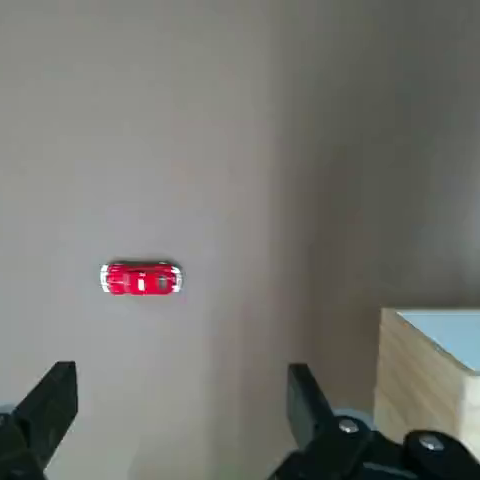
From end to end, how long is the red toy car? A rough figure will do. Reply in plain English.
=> About 5 inches, I think.
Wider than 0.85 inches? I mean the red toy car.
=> yes
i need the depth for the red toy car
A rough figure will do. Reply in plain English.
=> 22 inches or so.
